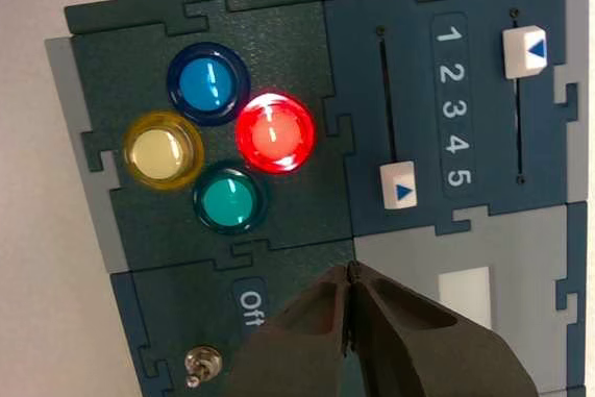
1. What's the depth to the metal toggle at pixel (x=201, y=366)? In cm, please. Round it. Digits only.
21
